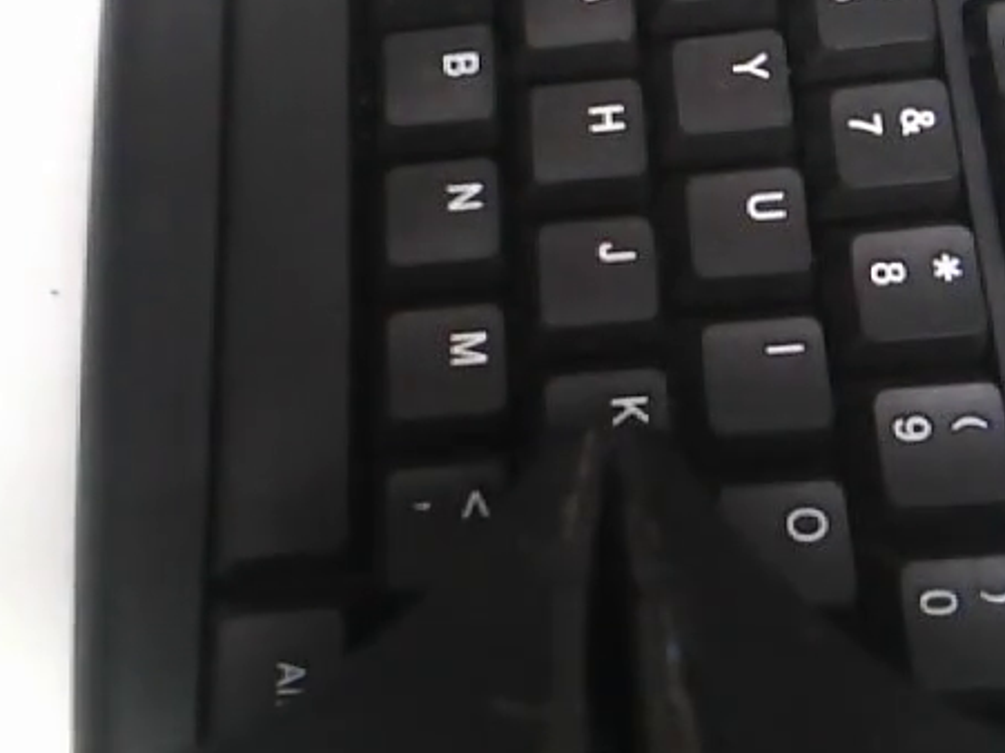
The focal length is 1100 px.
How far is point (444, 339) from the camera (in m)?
0.13
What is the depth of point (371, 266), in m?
0.14
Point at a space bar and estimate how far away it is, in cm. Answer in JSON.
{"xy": [286, 313], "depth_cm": 13.7}
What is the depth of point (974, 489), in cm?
12.5
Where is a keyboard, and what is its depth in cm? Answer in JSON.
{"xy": [736, 112], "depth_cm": 13.9}
